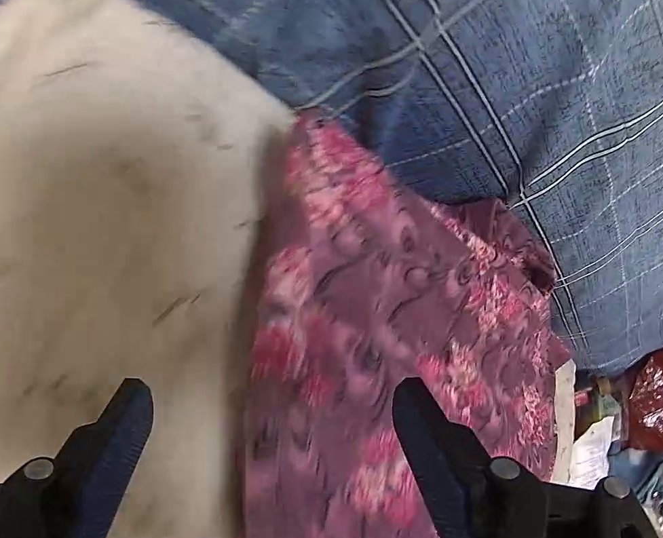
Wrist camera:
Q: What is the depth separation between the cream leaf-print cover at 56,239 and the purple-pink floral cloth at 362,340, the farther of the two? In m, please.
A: 0.080 m
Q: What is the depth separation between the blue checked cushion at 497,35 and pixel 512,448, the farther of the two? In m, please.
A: 0.121 m
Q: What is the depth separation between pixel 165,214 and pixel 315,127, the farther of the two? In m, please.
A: 0.025 m
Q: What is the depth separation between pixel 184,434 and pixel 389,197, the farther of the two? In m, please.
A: 0.070 m
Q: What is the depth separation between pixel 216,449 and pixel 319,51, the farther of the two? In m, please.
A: 0.034 m
